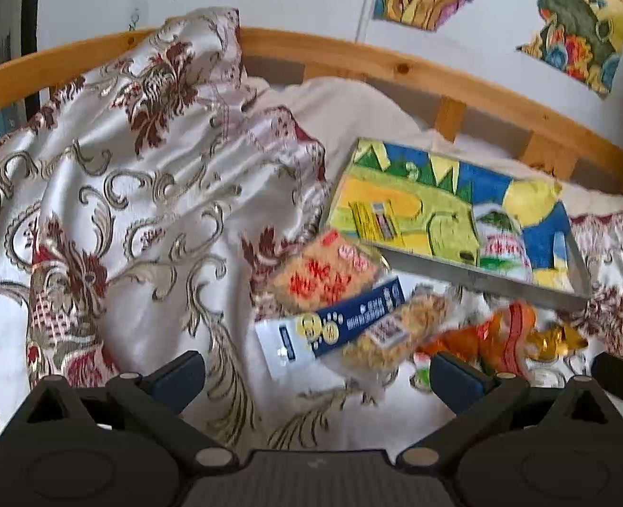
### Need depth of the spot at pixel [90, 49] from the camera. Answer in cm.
roughly 38.9 cm

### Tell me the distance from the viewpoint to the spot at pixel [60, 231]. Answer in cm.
roughly 21.5 cm

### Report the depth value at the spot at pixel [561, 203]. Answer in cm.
roughly 46.2 cm

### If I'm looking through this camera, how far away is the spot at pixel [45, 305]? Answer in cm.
roughly 17.4 cm

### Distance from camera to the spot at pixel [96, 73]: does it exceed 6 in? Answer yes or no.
yes

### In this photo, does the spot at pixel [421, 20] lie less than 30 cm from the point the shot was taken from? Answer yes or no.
no

